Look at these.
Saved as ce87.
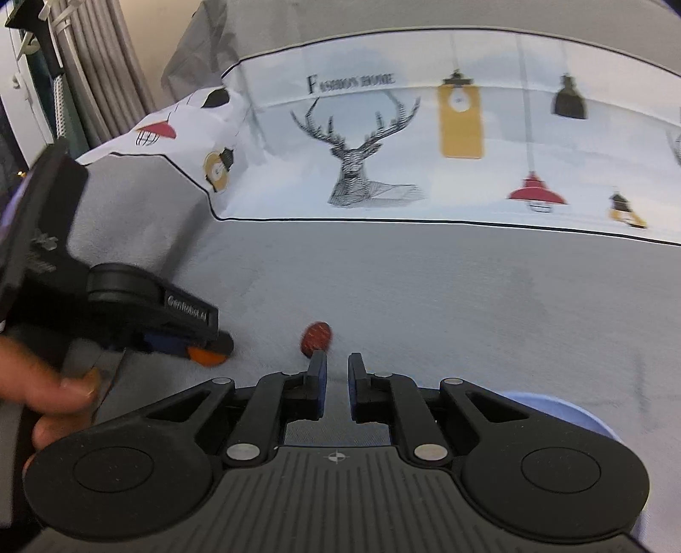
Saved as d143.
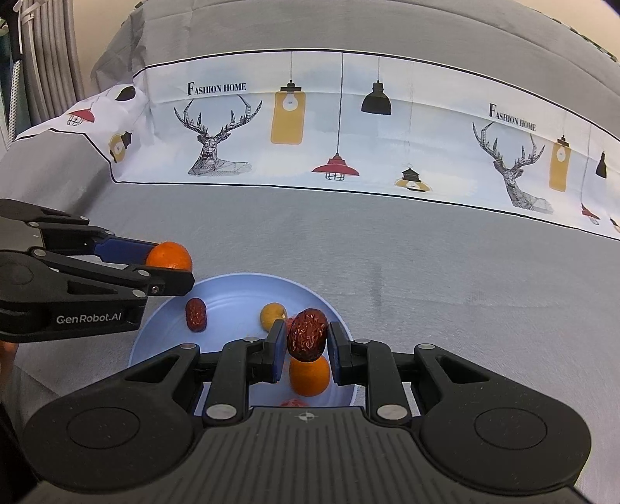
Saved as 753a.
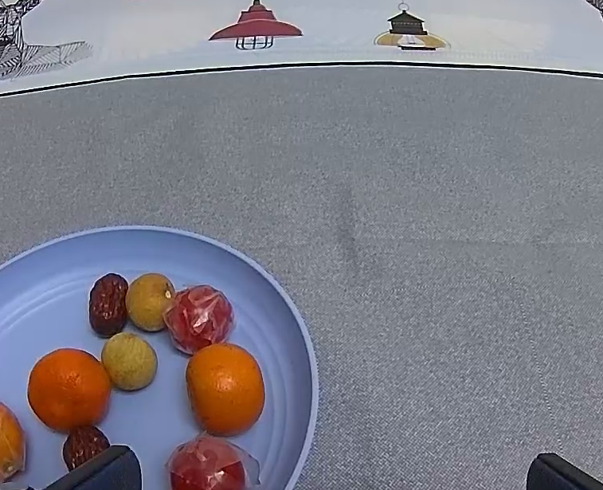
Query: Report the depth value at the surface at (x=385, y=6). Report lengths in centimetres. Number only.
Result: 54.0
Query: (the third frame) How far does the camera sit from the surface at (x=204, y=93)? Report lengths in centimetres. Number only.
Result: 45.2
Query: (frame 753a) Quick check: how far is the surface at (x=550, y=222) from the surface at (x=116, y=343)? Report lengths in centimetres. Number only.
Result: 25.7
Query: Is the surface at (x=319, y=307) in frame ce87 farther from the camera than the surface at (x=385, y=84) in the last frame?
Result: no
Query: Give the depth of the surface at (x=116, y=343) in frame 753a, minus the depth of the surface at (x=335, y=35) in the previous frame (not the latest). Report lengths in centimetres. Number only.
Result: -17.0
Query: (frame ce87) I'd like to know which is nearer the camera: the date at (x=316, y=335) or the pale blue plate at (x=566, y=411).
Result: pale blue plate
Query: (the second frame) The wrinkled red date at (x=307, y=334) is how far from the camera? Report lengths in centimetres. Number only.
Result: 13.7
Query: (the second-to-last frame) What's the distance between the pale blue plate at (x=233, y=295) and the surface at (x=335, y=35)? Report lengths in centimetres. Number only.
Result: 49.9
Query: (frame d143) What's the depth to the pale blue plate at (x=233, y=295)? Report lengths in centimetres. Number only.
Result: 29.3
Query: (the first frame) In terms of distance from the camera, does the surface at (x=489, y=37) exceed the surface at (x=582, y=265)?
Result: yes
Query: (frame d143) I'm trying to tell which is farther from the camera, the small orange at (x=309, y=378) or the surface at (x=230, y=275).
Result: surface at (x=230, y=275)
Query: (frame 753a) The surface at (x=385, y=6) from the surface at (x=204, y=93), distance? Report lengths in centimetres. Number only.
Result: 20.9
